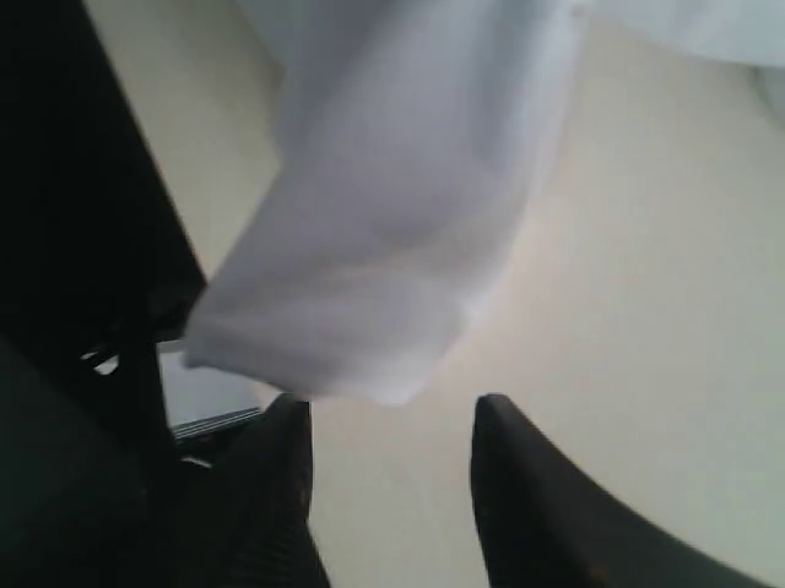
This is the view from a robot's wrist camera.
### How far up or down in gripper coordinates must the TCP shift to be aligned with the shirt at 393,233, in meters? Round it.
0.02 m up.

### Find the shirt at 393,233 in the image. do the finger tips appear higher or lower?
Lower.

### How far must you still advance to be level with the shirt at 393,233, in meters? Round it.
0.07 m.

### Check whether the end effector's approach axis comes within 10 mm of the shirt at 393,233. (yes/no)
No.

